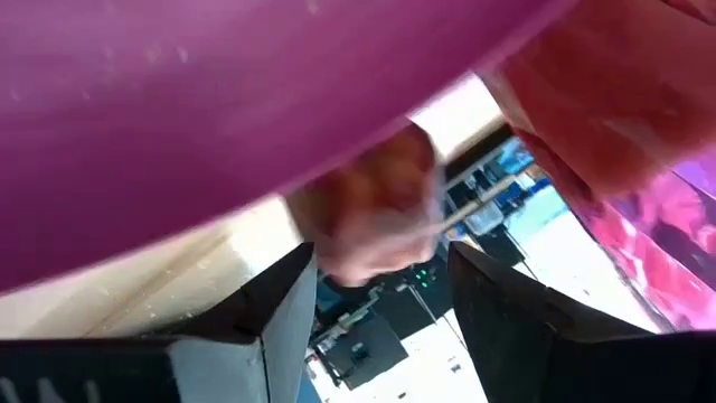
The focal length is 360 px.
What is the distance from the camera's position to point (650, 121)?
10.1 centimetres

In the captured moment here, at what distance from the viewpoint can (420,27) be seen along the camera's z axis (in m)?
0.095

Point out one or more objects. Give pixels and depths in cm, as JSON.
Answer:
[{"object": "bun", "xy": [369, 213], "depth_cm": 11.2}]

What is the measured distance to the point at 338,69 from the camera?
0.097 m

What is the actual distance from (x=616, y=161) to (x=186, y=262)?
0.622 feet

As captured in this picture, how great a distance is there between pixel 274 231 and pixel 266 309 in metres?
0.170

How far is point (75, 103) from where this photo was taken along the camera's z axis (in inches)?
2.57

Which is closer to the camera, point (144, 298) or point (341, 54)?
point (341, 54)

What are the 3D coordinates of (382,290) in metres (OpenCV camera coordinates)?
(0.222, 0.804, 3.298)

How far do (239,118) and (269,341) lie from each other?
54mm

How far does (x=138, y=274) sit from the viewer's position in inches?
6.49

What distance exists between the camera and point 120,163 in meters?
0.080

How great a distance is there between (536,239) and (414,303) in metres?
1.126

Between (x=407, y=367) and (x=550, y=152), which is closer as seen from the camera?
(x=550, y=152)

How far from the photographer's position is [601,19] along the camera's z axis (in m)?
0.107

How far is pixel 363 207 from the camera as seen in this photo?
11.0 centimetres

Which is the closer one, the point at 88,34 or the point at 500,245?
the point at 88,34

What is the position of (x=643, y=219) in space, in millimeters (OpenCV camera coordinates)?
(86, 6, 108)
